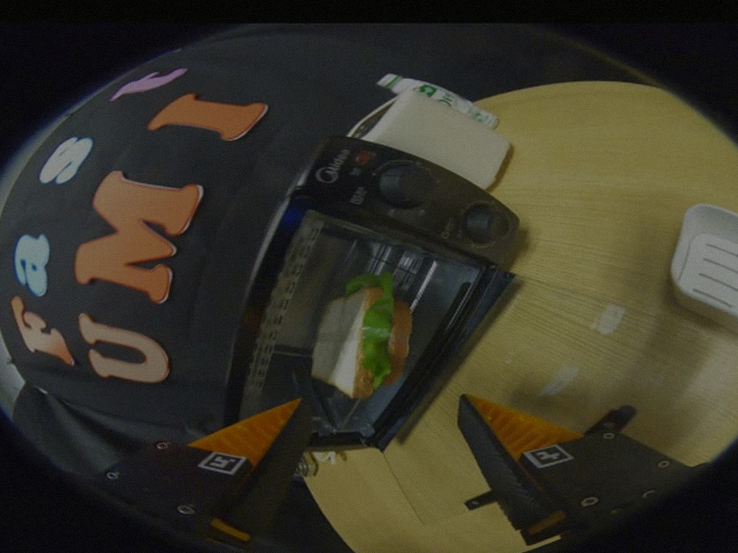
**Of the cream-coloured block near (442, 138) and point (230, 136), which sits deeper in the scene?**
Point (230, 136).

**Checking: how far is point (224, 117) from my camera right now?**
52.9 cm.

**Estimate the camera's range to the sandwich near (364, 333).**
22.0 cm.

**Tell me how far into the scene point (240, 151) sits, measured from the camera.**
57.8 cm.

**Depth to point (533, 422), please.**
9.3 cm.

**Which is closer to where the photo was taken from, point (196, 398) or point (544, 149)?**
Point (544, 149).

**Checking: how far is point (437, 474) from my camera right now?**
20.7 cm.

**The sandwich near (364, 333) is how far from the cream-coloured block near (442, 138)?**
22.6 cm.

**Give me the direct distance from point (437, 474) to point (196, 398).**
89.8 cm.

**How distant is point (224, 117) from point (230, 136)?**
7.0 cm.

